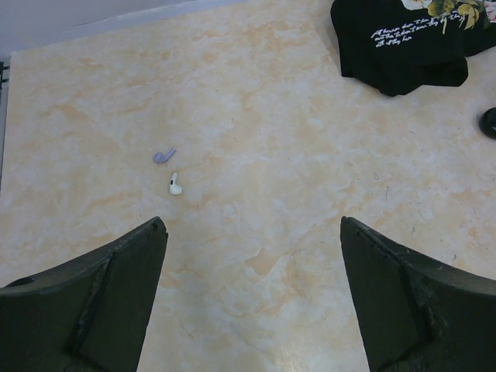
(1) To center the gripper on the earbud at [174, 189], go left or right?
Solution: I'd say left.
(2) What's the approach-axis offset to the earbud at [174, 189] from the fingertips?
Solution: Approx. 17.0 cm.
